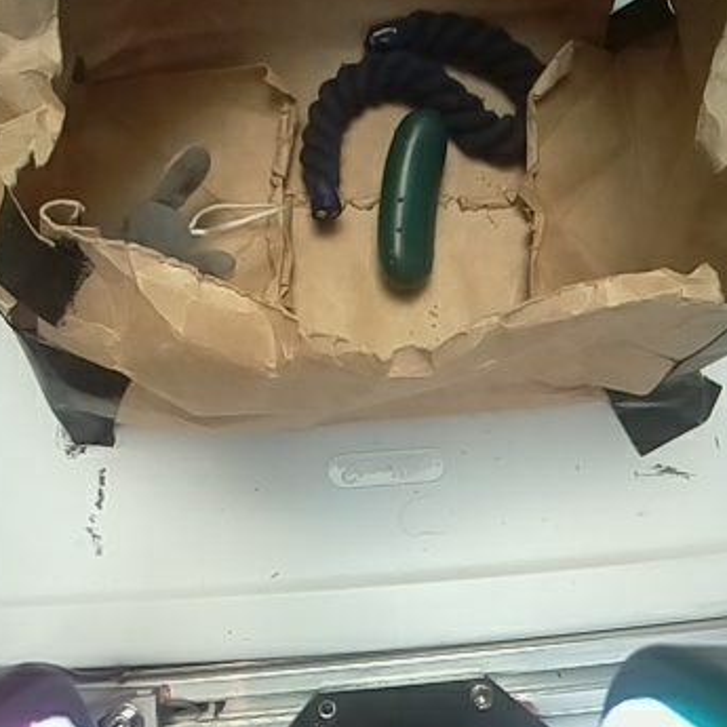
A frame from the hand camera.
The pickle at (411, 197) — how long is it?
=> ~7.5 cm
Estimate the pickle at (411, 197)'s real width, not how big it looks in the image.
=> ~2.3 cm
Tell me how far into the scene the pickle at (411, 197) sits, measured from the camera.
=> ~27.7 cm
